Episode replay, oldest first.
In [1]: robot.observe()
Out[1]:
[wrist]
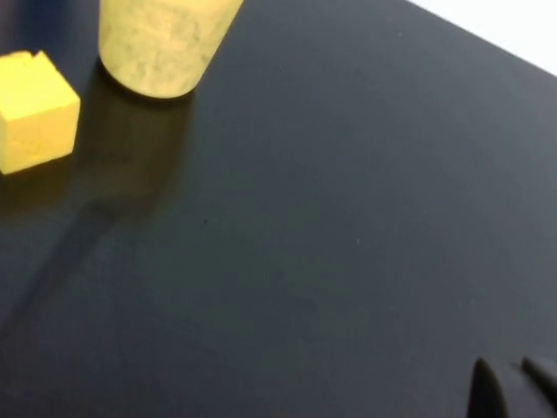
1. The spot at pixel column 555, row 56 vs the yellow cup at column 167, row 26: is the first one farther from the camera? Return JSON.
{"estimate": true}
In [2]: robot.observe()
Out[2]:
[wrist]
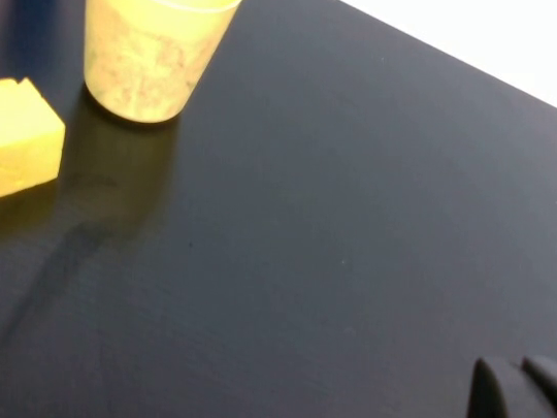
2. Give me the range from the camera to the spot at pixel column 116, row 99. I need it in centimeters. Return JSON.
{"estimate_cm": 35.2}
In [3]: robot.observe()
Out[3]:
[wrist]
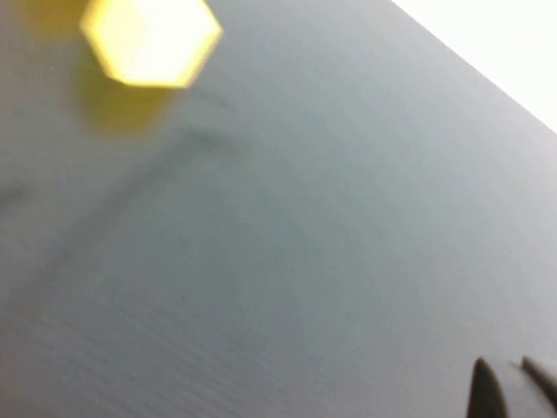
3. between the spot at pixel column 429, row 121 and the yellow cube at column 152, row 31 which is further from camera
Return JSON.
{"estimate": "spot at pixel column 429, row 121"}
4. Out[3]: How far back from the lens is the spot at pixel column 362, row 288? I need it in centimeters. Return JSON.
{"estimate_cm": 27.9}
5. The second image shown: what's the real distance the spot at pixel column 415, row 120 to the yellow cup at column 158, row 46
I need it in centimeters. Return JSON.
{"estimate_cm": 23.4}
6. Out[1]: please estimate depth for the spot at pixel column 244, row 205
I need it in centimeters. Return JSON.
{"estimate_cm": 33.3}
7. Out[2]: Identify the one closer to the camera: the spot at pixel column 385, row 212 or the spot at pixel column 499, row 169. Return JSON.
{"estimate": "spot at pixel column 385, row 212"}
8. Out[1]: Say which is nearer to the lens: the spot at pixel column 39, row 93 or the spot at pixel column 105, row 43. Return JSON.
{"estimate": "spot at pixel column 39, row 93"}
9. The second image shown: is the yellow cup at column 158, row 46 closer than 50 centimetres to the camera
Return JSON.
{"estimate": true}
